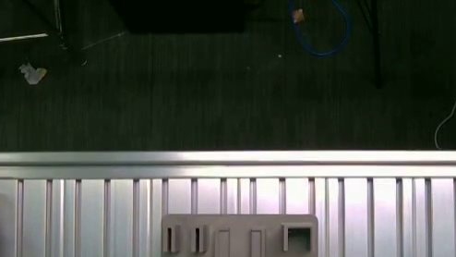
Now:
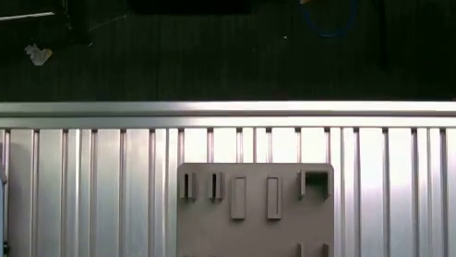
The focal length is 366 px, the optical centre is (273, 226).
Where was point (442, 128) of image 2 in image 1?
[427, 178]
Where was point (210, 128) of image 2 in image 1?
[194, 179]
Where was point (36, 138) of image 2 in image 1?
[20, 188]
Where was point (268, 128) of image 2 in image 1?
[252, 179]
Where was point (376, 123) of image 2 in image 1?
[361, 173]
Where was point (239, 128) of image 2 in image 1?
[223, 179]
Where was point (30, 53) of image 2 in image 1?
[25, 72]
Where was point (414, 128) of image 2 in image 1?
[398, 178]
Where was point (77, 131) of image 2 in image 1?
[61, 181]
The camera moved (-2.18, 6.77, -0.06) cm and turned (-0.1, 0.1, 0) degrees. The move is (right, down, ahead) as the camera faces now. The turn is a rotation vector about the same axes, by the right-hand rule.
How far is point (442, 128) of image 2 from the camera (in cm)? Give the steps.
In image 1: (427, 178)
Lens distortion: small
With the camera's turn undone = (427, 178) rotated by (0.1, -0.1, 0) degrees = (426, 177)
Parallax in y = 177 − 128 = 49 px
Pixels from centre = 177 − 226 = -49 px
Depth = (focal length × move down − pixels from centre × move ahead) ÷ parallax = (366 × 6.77 − (-49) × (-0.06)) ÷ 49 = (2477.82 − 2.94) ÷ 49 = 2474.88 ÷ 49 = 50.5 cm
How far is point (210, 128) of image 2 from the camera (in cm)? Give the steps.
In image 1: (194, 179)
Lens distortion: small
With the camera's turn undone = (194, 179) rotated by (0.1, -0.1, 0) degrees = (193, 178)
Parallax in y = 178 − 128 = 50 px
Pixels from centre = 178 − 226 = -48 px
Depth = (focal length × move down − pixels from centre × move ahead) ÷ parallax = (366 × 6.77 − (-48) × (-0.06)) ÷ 50 = (2477.82 − 2.88) ÷ 50 = 2474.94 ÷ 50 = 49.5 cm
